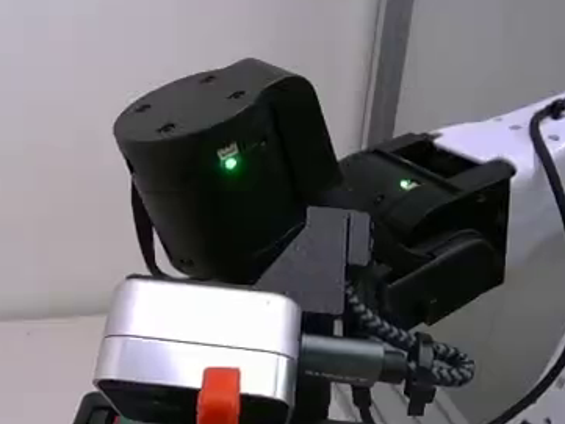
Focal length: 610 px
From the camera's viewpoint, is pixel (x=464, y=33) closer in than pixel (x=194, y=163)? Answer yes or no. no
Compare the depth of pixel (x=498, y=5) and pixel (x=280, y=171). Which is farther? pixel (x=498, y=5)
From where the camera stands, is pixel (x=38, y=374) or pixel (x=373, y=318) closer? pixel (x=373, y=318)
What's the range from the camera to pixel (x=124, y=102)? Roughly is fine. 83 cm
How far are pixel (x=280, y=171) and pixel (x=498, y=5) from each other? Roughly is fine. 63 cm
